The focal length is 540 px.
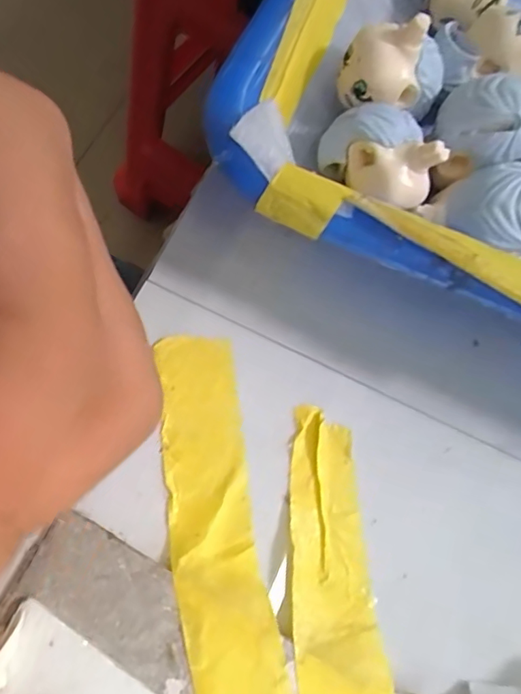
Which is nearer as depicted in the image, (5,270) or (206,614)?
(5,270)

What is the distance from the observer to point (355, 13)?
0.482 ft

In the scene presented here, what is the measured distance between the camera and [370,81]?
0.441 feet

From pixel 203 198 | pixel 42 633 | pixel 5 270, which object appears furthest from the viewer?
pixel 203 198

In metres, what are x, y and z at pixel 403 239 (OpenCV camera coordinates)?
(0.029, -0.023, 0.118)

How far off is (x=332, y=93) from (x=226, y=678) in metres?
0.142

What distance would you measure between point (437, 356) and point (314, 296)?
0.033m

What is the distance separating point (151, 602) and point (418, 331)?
8.8 cm

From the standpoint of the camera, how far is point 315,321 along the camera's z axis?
14.0 cm

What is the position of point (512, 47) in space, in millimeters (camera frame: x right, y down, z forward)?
(60, -73, 142)

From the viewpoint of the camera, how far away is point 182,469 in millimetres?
126

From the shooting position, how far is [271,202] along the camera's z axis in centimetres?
11.8

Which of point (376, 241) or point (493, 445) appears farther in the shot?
point (493, 445)

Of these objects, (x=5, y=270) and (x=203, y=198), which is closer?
(x=5, y=270)

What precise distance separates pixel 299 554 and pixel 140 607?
37mm

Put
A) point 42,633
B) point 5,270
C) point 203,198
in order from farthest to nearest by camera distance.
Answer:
point 203,198 → point 42,633 → point 5,270

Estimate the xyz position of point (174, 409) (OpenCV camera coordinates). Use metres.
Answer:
(-0.022, 0.015, 0.130)

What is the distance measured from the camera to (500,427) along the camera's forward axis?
142 millimetres

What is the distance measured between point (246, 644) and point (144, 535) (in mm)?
31

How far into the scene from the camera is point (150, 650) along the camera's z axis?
0.112 m

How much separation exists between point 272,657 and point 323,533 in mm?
28

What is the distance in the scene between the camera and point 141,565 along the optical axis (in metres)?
0.116

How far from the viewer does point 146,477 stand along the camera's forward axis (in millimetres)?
124
